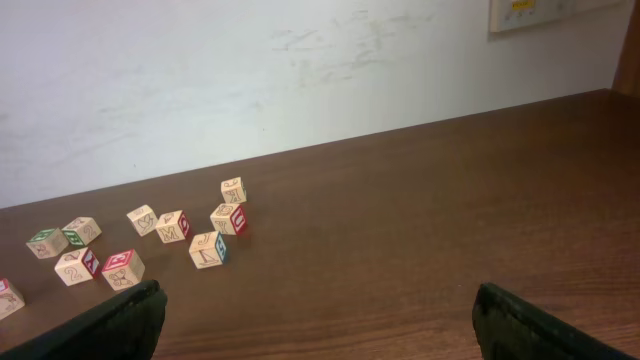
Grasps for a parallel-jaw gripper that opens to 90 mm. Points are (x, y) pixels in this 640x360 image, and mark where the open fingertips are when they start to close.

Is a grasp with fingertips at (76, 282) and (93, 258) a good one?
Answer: Yes

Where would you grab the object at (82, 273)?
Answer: [[82, 287], [103, 250]]

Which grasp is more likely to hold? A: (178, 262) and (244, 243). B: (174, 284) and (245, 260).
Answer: A

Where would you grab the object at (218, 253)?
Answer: [[177, 265], [244, 245]]

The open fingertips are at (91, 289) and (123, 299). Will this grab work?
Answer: No

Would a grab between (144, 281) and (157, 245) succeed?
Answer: No

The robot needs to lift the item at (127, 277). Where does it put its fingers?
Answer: [[104, 281], [149, 268]]

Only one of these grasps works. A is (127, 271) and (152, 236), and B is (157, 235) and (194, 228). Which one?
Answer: B

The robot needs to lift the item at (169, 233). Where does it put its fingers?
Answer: [[165, 246], [190, 219]]

